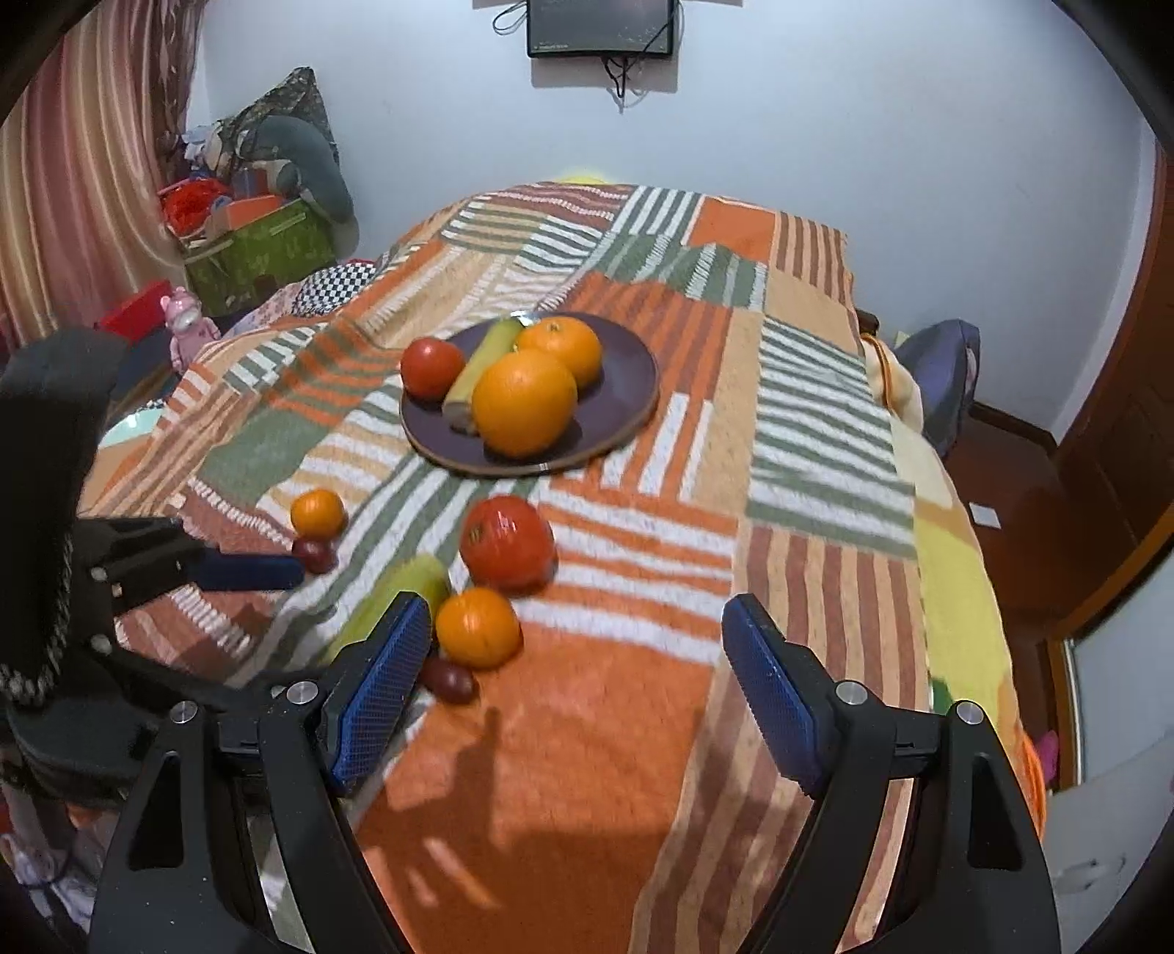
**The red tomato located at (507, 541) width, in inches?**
Roughly 2 inches

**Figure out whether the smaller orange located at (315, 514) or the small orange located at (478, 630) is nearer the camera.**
The small orange

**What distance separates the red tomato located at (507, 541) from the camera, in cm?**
Roughly 21 centimeters

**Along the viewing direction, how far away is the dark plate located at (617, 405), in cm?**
Roughly 32 centimeters

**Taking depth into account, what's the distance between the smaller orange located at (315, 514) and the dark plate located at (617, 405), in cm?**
Roughly 21 centimeters

